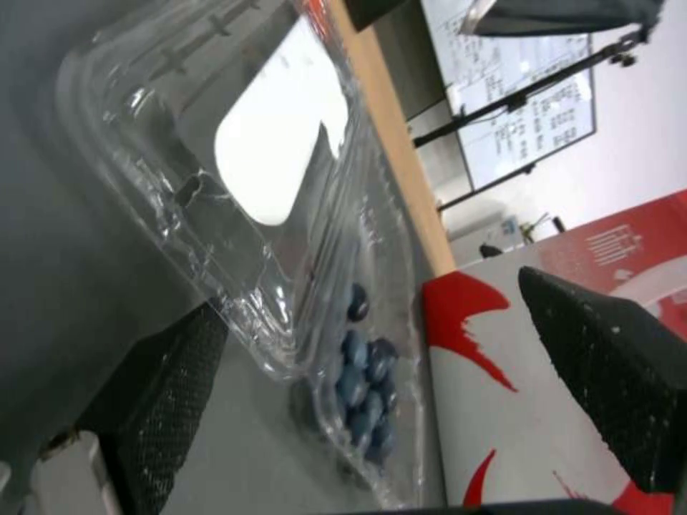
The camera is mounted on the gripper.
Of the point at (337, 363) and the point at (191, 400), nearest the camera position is the point at (191, 400).
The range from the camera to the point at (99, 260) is 0.099 m.
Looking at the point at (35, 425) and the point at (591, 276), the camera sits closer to the point at (35, 425).
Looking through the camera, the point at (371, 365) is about 0.191 m away.
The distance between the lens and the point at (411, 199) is 0.542 m.
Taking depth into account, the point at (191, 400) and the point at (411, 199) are 0.482 m apart.
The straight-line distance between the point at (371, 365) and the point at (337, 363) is 0.023 m.
